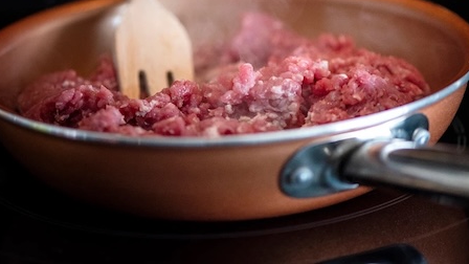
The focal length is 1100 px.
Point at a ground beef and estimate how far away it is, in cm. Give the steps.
Pixel: (235, 88)
Endpoints: (18, 107), (417, 72)
Apparent span = sqrt((417 - 18)**2 + (107 - 72)**2) = 401 px
Physical span ~ 21.9 cm
Distance = focal length * physical span / apparent span = 1100 * 21.9 / 401 = 60.1 cm
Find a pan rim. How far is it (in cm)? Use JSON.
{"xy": [242, 138], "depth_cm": 50.2}
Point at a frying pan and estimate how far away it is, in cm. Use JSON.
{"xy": [259, 156], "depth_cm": 51.1}
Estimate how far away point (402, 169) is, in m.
0.50
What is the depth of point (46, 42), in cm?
74.5
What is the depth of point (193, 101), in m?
0.61
